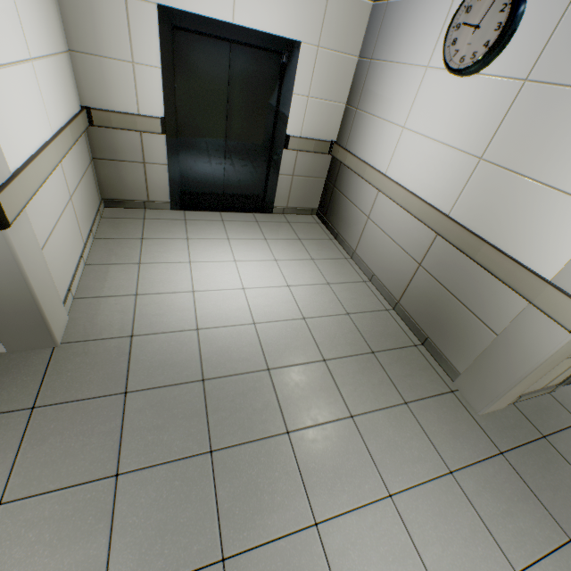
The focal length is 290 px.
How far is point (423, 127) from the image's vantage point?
106 inches

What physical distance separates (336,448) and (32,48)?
11.4 ft

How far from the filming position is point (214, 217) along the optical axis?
4.09 m

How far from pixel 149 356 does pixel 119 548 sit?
3.63 feet

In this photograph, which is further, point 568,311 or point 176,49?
point 176,49

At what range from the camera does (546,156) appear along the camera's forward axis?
182cm

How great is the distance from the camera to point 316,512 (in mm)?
1599

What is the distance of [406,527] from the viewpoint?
1621 millimetres

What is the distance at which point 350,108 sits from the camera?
12.3 ft

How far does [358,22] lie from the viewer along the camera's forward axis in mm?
3314

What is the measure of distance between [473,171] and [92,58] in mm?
3717

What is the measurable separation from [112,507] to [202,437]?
0.52 metres

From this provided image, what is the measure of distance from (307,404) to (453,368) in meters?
1.39

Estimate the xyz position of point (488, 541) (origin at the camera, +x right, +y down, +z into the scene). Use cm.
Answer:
(117, 147, 164)

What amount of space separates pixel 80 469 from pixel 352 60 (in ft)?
15.4

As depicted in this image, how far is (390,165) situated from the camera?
3119 mm

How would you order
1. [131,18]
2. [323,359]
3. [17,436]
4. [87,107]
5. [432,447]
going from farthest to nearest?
[87,107] → [131,18] → [323,359] → [432,447] → [17,436]

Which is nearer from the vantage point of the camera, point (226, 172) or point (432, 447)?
point (432, 447)

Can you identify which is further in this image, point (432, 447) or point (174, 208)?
point (174, 208)

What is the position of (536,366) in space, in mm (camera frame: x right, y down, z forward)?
(1680, 540, 1910)

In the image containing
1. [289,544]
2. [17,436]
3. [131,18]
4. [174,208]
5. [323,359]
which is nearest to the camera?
[289,544]

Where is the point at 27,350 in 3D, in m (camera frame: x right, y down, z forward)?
(-1.83, 0.46, 2.03)

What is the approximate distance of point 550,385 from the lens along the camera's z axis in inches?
101
